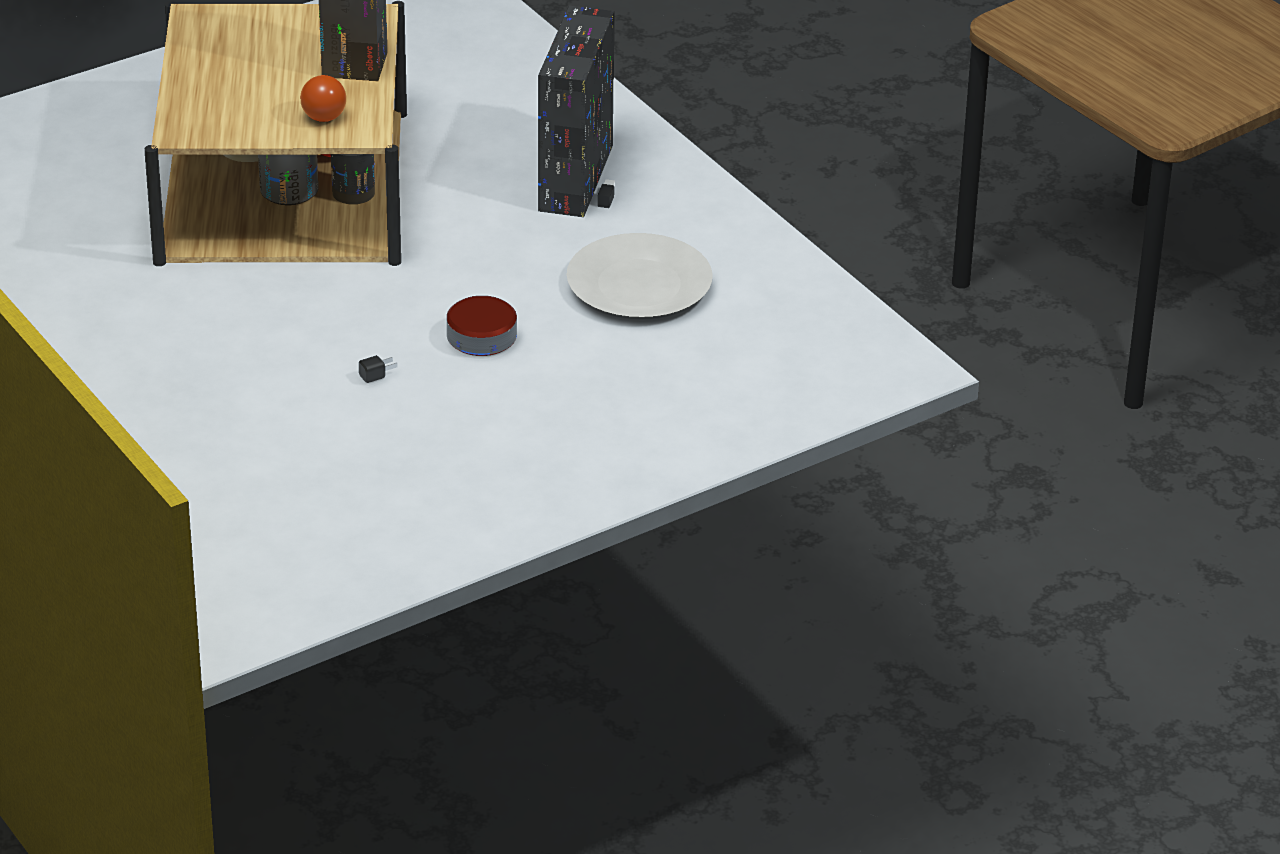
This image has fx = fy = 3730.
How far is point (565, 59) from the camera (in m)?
4.630
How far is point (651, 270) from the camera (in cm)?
462.0
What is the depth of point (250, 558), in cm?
416.9
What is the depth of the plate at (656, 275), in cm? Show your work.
Physical span ≈ 17.9 cm
Edge pixels: (567, 275), (712, 275)
Span in pixels = 712 - 567 = 145 px
Distance = focal length · physical span / span in pixels = 3730 · 17.9 / 145 = 460.5 cm
